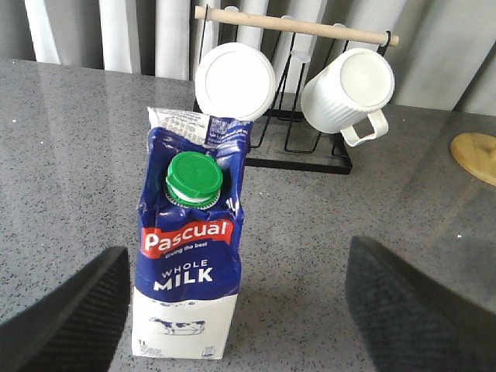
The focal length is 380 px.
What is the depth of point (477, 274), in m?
0.44
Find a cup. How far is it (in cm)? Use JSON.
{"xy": [350, 91], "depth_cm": 42.1}
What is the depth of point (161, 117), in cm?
22.6
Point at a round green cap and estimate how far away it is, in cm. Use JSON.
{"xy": [194, 180], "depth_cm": 20.4}
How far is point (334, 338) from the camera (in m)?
0.35
